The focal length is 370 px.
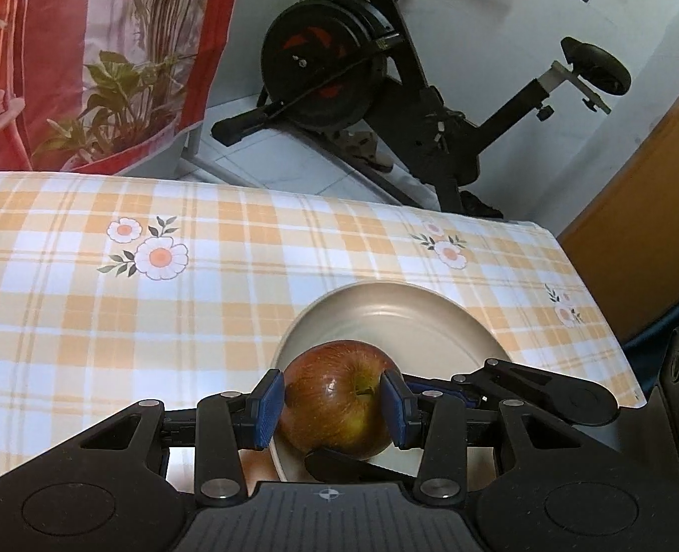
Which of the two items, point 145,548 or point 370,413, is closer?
point 145,548

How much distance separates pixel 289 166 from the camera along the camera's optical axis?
47.42 inches

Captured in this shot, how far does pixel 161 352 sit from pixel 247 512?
0.566 feet

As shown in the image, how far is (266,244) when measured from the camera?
284 millimetres

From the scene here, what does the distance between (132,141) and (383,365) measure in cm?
71.0

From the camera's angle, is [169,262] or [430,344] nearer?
[169,262]

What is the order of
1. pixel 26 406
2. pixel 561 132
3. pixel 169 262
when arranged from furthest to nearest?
pixel 561 132 → pixel 169 262 → pixel 26 406

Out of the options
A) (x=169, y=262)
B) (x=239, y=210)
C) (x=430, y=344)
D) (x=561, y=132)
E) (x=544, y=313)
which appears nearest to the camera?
(x=169, y=262)

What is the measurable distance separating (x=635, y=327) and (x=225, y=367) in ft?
2.996

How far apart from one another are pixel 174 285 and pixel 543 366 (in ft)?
1.086

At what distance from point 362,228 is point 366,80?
895mm

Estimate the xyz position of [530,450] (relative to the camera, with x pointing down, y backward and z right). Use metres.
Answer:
(0.037, -0.066, 0.041)

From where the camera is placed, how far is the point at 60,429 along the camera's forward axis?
0.145m

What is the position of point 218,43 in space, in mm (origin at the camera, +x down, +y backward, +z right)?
(-518, -678, -263)

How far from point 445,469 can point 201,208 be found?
0.891 ft

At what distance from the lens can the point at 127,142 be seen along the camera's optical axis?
619 millimetres

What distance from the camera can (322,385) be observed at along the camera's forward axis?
15.1cm

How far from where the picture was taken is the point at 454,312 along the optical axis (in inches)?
10.90

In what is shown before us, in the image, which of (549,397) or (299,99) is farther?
(299,99)

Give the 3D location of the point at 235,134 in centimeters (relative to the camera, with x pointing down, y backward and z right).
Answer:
(-47.6, -115.1, -34.3)

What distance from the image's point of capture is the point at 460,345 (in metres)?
0.278

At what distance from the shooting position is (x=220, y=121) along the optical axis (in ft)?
3.746

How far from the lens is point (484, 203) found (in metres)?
1.350
